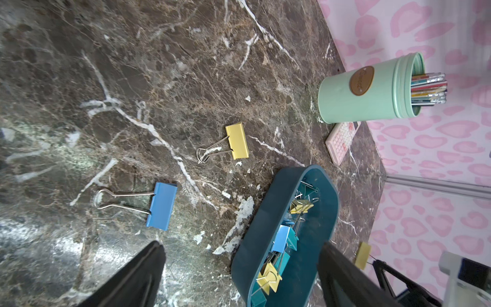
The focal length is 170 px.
Query: From the camera's view, which side of the gripper, right or left, is the same side the blue binder clip at column 164, row 192 is on?
a. right b. left
Result: b.
Query: To move the blue binder clip at column 164, row 192 closer to the middle of the picture, which way would it have to go, left or right?
a. left b. right
Result: b.
